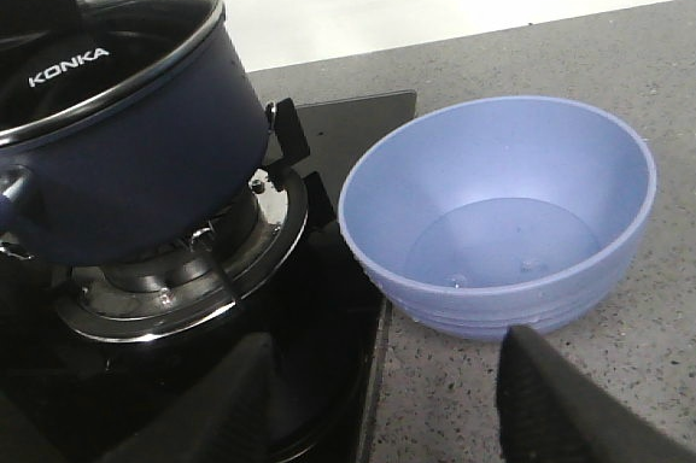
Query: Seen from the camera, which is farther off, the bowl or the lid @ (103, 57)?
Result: From the camera's viewpoint, the farther of the bowl and the lid @ (103, 57) is the bowl.
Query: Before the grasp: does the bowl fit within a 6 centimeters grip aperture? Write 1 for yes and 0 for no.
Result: 0
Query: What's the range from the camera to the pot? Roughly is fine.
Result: Relative to the camera, the pot sits at a depth of 28 centimeters.
